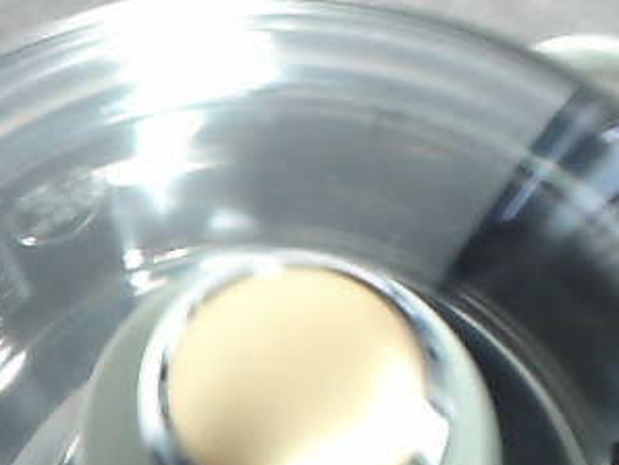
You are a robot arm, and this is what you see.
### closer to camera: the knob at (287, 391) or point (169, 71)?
knob at (287, 391)

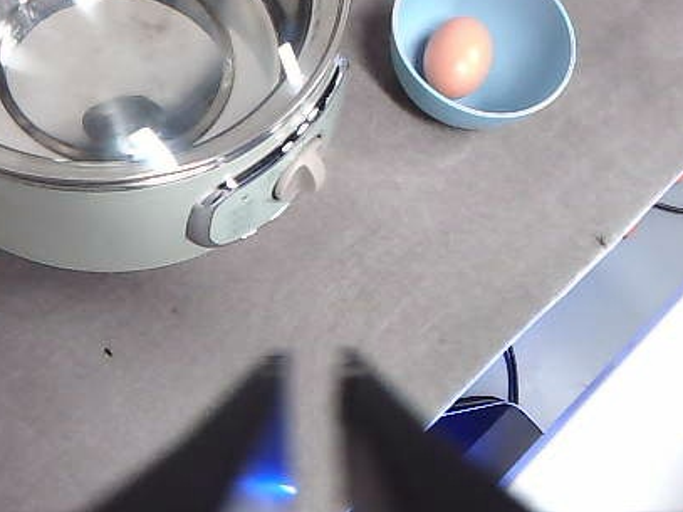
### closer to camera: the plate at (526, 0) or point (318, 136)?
point (318, 136)

